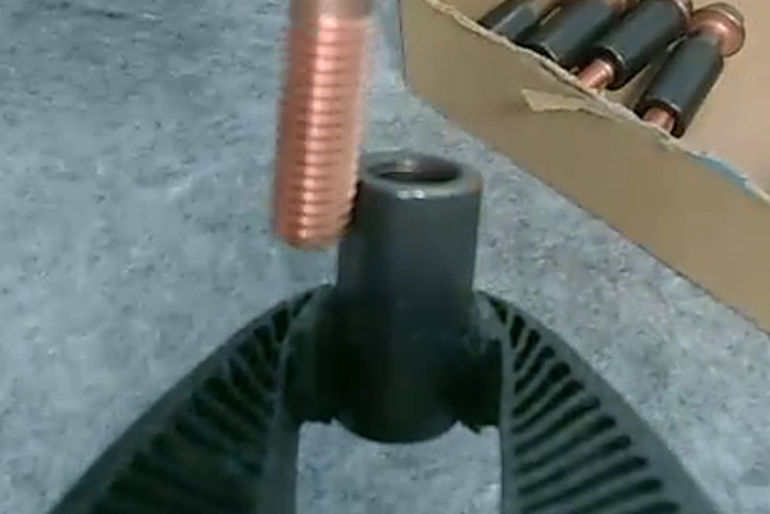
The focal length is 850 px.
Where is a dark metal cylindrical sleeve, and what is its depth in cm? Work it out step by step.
Pixel: (680, 89)
Edge pixels: (663, 67), (707, 96)
Apparent size = sqrt((707 - 663)**2 + (96 - 67)**2) = 53 px
Real size ~ 1.7 cm
Distance from the camera = focal length * real size / apparent size = 850 * 1.7 / 53 = 27.3 cm
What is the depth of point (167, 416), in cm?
9.2
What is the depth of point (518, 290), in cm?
24.4
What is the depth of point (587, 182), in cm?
25.3
